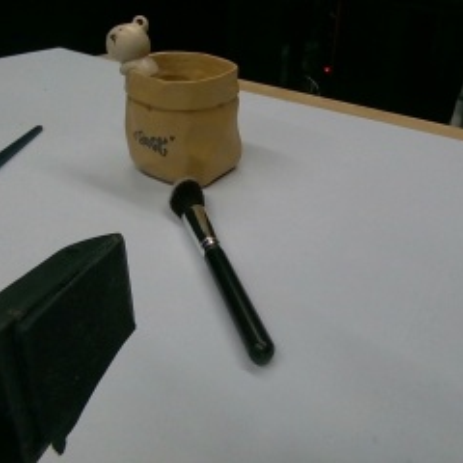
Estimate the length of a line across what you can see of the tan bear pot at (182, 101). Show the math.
Physical span ≈ 7.6 cm
Edge pixels: (126, 118), (236, 118)
Span in pixels = 236 - 126 = 110 px
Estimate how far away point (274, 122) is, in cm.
42.2
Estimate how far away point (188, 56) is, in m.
0.31
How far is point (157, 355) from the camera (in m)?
0.18
